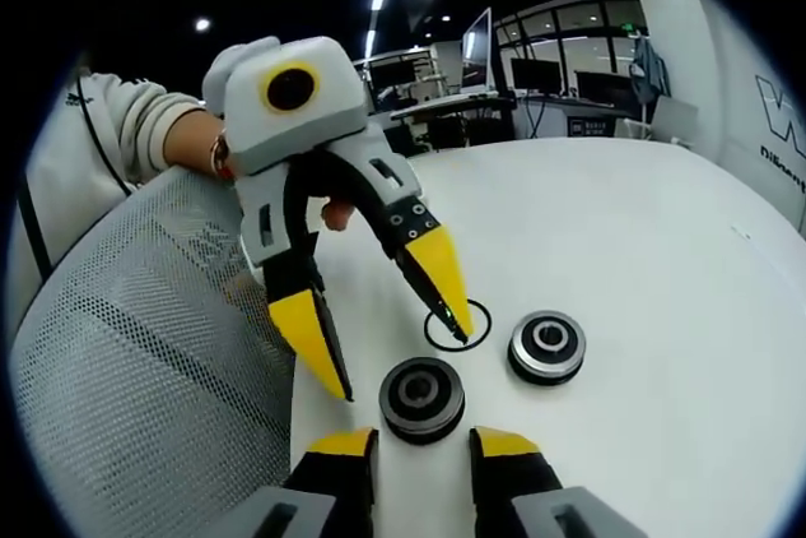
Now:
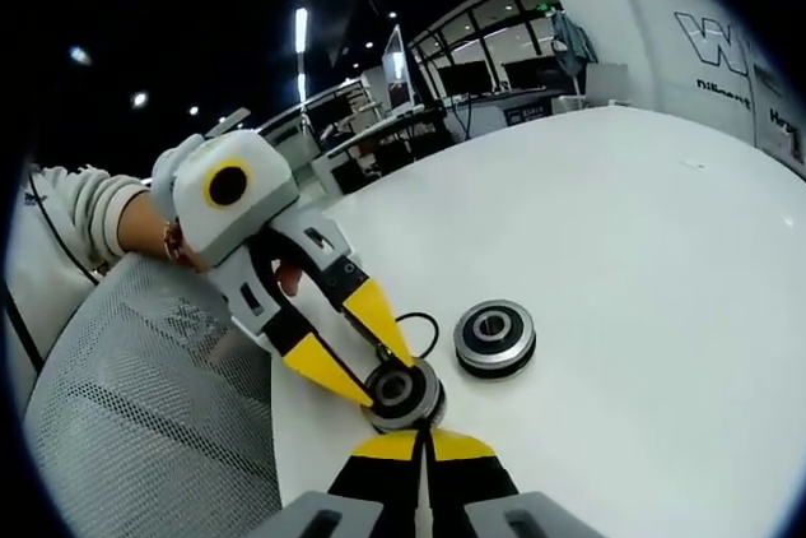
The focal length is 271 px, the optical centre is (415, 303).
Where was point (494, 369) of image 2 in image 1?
[542, 376]
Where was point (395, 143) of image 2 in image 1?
[450, 120]
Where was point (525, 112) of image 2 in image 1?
[587, 124]
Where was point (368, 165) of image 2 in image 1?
[419, 134]
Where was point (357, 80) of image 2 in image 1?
[425, 50]
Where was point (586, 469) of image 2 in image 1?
[599, 488]
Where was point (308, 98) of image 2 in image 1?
[373, 56]
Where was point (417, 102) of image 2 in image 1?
[491, 87]
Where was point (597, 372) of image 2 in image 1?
[627, 403]
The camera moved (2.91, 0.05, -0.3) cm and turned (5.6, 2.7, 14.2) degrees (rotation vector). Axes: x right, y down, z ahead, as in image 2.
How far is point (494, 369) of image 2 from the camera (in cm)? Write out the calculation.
In image 1: (542, 376)
Lens distortion: too large to triangulate
Depth ≈ 12.2 cm
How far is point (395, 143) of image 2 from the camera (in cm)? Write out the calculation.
In image 1: (450, 120)
Lens distortion: too large to triangulate
Depth ≈ 285.7 cm
